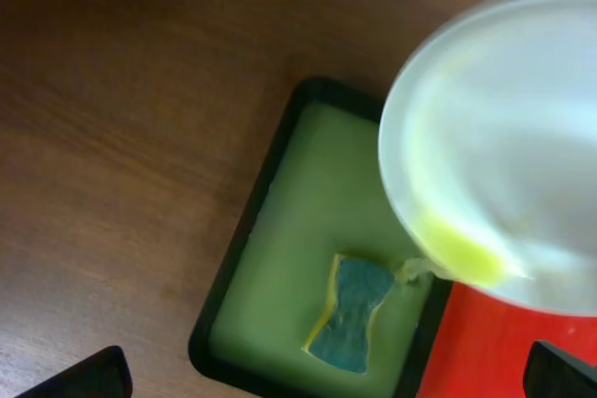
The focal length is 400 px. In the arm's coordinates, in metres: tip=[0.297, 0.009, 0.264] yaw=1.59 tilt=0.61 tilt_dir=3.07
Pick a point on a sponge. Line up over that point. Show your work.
Sponge: pixel (361, 280)
Going straight down, the gripper lands at: (309, 307)
Gap right in the image ≈ 0.045 m
Gap up in the image ≈ 0.024 m
Image right, in the arm's axes = (cos(yaw), sin(yaw)) = (cos(1.59), sin(1.59)) = (-0.019, 1.000)
Image up, in the arm's axes = (-sin(yaw), cos(yaw)) = (-1.000, -0.019)
Move = gap right · image right + gap up · image up = 0.045 · (-0.019, 1.000) + 0.024 · (-1.000, -0.019) = (-0.025, 0.045) m
New position = tip + move = (0.297, 0.009) + (-0.025, 0.045) = (0.272, 0.054) m
Length of the move = √((-0.025)² + 0.045²) = 0.051 m
Lined up to begin with (within 0.02 m)? 0.051 ≥ 0.02, so no
